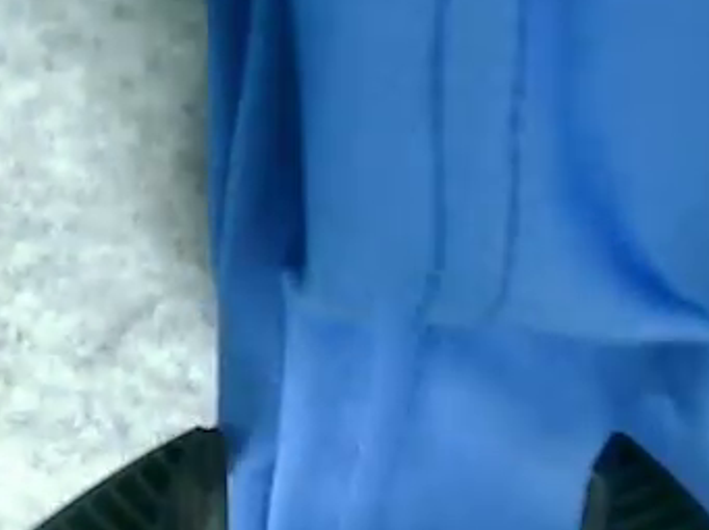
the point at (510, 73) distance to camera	10.2 cm
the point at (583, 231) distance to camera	11.0 cm
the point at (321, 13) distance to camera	9.6 cm
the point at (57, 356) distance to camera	12.6 cm
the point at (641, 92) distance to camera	10.3 cm
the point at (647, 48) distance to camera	10.0 cm
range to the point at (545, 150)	10.5 cm
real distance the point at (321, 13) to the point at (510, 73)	2.1 cm
